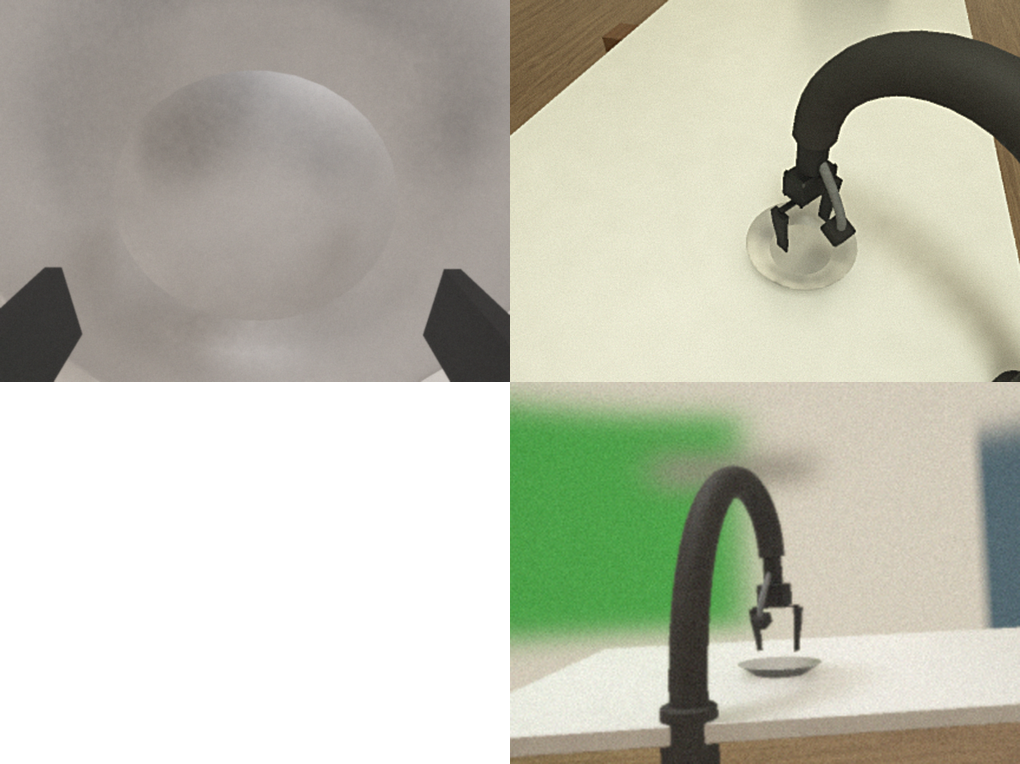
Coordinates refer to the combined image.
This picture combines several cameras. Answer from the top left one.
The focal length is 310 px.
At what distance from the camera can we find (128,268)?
0.135 metres

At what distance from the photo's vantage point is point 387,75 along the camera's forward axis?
0.315ft

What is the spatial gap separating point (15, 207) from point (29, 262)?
23mm

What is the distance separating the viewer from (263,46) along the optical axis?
0.312 ft

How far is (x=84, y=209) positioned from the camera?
0.393ft

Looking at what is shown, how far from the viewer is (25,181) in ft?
0.349

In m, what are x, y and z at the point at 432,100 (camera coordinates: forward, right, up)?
(0.096, 0.055, 0.028)

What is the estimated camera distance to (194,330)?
147 mm

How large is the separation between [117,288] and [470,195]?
0.142 meters

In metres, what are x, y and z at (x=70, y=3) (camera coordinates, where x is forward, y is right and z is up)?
(0.080, -0.047, 0.048)

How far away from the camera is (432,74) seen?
3.61 inches

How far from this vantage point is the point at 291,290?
0.460 ft

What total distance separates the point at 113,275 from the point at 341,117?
0.367ft

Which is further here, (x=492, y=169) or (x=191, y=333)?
(x=191, y=333)

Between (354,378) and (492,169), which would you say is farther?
(354,378)

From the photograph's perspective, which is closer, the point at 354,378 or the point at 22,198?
the point at 22,198
